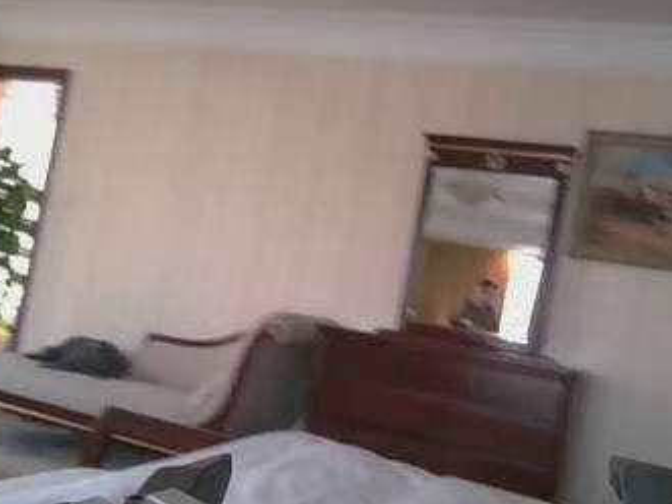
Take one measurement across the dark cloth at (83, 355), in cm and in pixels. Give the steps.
Real size ≈ 43.4 cm
Edges: (44, 348), (128, 363)
Apparent size = √((128 - 44)² + (363 - 348)²) = 85 px
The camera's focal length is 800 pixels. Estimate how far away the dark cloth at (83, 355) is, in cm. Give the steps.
Distance from the camera = focal length · real size / apparent size = 800 · 43.4 / 85 = 408.5 cm
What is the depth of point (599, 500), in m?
3.468
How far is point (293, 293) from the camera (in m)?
4.055
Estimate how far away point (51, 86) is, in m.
4.685
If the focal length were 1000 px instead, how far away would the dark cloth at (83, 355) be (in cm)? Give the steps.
Distance from the camera = focal length · real size / apparent size = 1000 · 43.4 / 85 = 510.6 cm
